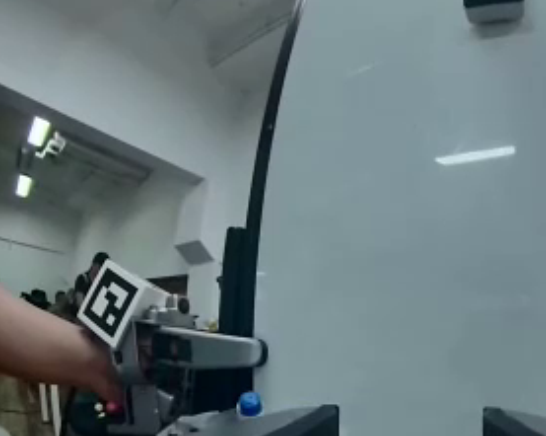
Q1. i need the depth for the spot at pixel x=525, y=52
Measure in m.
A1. 0.173 m.

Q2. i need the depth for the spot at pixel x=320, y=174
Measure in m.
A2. 0.278 m.

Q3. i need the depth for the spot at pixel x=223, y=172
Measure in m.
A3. 2.803 m.

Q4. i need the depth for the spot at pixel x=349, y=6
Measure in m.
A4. 0.346 m.

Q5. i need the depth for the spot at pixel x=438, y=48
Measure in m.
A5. 0.232 m.

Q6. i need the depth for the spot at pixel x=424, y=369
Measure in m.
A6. 0.162 m.

